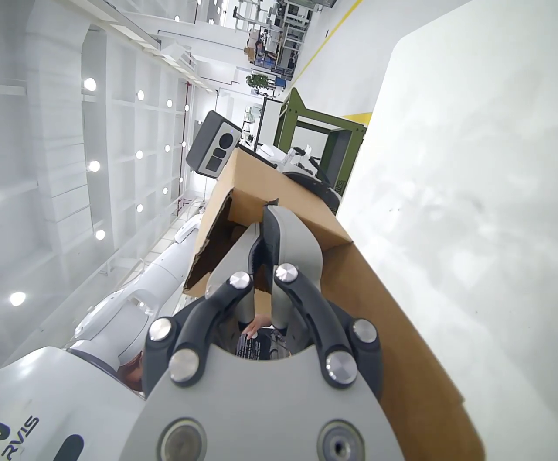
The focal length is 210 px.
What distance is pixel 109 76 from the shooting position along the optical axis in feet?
11.302

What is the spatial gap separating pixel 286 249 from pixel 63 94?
4.667 meters

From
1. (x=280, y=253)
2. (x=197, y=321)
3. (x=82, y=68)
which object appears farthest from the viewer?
(x=82, y=68)

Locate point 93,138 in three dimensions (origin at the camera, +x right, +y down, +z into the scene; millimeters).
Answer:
(-3242, -1430, 3580)

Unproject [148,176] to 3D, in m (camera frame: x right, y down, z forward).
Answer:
(-3.036, -1.015, 4.947)

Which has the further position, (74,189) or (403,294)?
(74,189)

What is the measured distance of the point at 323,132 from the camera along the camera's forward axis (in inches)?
44.42

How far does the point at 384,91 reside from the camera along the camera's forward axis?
1.556 ft

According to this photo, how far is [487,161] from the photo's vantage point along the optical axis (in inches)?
9.27

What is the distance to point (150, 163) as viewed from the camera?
4.960m

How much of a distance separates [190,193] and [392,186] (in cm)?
636.6

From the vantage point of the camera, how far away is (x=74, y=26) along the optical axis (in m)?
2.748

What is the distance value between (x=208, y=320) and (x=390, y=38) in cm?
212.8

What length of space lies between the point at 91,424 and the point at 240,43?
17.604ft

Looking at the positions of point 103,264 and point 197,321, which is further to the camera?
point 103,264

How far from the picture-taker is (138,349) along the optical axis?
0.398 meters

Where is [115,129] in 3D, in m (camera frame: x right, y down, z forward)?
(-3.020, -1.695, 3.824)

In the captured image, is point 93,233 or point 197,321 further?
point 93,233

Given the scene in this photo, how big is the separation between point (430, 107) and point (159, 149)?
5996 millimetres

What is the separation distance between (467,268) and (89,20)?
509.8cm

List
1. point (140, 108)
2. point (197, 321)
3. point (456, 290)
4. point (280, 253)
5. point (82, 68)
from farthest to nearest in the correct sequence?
point (140, 108) > point (82, 68) > point (456, 290) > point (280, 253) > point (197, 321)

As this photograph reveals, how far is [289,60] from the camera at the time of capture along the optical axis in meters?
4.409

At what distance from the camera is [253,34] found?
4.009 meters
